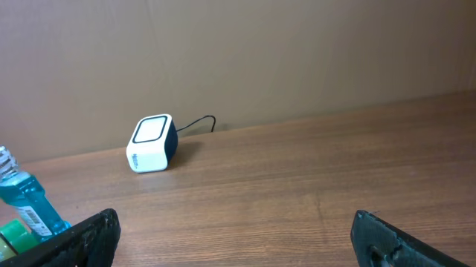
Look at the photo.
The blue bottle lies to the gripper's left.
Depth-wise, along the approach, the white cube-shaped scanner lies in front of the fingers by 37 cm.
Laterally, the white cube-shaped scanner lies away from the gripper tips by 18 cm to the left.
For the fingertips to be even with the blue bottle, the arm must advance 17 cm.
